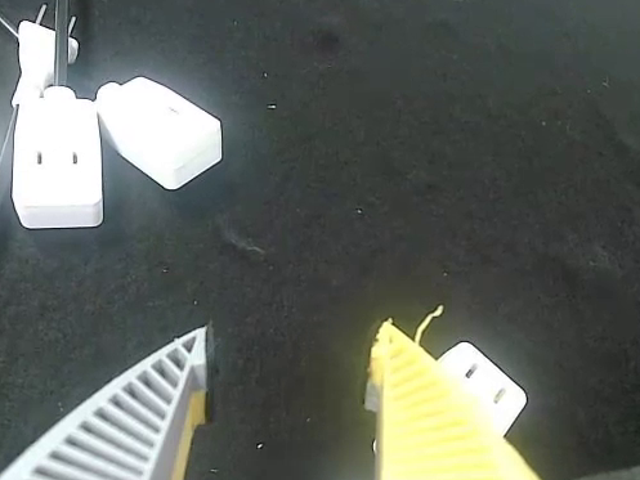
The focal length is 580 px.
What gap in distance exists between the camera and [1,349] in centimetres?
19.2

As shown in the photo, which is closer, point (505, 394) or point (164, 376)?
point (164, 376)

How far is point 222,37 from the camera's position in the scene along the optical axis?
0.30 m

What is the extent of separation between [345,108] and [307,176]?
5.0 cm

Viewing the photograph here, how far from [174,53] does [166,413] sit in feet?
0.75

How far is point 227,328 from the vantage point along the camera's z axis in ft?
0.71

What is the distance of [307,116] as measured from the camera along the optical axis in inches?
11.13

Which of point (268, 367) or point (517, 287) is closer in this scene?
point (268, 367)

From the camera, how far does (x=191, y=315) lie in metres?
0.21

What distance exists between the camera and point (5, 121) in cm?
24.0

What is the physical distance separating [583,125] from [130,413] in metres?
0.30

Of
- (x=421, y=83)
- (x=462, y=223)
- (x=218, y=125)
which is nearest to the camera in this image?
(x=218, y=125)

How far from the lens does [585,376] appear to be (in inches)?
9.54

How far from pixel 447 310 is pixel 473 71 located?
0.15 metres

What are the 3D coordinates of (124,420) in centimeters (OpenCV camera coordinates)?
(-3.2, 3.0, 9.4)

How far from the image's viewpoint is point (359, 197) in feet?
0.87

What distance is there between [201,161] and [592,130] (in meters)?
0.21

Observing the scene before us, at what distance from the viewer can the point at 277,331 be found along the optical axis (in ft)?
0.72

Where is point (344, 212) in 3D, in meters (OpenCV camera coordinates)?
(0.011, -0.012, 0.258)

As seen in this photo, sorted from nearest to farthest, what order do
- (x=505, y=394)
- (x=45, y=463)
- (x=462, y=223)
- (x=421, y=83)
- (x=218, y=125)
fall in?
(x=45, y=463), (x=505, y=394), (x=218, y=125), (x=462, y=223), (x=421, y=83)

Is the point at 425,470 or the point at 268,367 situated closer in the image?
the point at 425,470

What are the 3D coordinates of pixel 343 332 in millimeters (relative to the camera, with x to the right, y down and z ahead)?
(9, 36, 227)

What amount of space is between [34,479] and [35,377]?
124 mm
